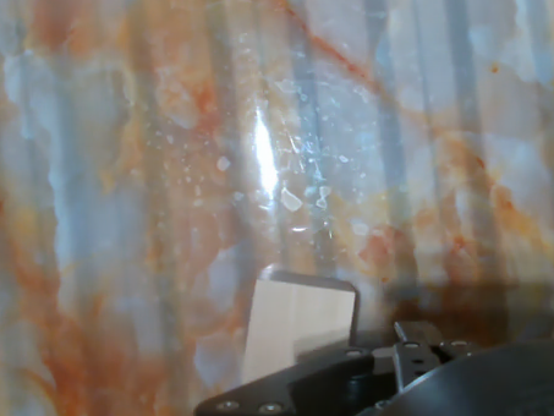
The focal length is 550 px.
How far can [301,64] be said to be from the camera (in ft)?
1.03

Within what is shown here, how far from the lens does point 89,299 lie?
324mm

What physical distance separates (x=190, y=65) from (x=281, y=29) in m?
0.06

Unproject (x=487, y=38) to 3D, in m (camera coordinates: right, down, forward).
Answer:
(0.119, -0.096, 0.306)

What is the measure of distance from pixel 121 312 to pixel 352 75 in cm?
18.7

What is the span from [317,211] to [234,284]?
0.206ft

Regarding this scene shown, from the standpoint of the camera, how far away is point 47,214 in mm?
327

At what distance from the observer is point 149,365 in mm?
319

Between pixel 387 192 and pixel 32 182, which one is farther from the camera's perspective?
pixel 32 182

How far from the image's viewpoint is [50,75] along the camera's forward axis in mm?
329

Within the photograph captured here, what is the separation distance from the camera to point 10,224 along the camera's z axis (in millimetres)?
329

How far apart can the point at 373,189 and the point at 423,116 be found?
0.05 meters

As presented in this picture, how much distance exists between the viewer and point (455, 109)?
1.005 feet

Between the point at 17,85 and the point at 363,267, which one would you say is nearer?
the point at 363,267

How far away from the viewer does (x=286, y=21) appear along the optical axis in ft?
1.04

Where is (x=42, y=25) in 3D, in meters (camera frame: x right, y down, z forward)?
(-0.134, -0.105, 0.330)

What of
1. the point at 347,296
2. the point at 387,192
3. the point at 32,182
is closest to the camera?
the point at 347,296

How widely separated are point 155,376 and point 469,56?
0.25m

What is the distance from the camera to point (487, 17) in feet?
1.00

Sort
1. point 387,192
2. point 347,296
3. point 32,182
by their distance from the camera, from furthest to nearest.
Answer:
point 32,182 > point 387,192 > point 347,296

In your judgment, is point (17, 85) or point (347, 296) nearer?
point (347, 296)

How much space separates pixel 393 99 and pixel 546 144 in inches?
3.53

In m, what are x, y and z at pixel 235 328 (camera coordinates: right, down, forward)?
(-0.023, 0.068, 0.315)
